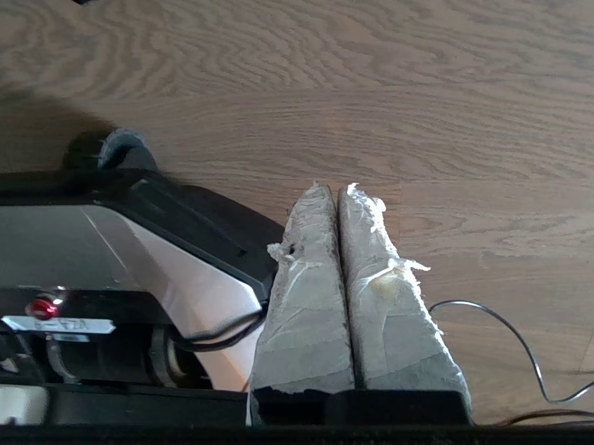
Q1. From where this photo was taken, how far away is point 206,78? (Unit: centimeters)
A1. 51.7 cm

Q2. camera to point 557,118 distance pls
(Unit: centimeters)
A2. 48.1 cm

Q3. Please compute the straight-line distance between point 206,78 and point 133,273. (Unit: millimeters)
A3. 278 mm

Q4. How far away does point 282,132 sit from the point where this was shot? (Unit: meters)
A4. 0.540 m

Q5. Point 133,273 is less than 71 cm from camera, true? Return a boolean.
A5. true

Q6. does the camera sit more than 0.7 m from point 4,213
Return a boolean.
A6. false

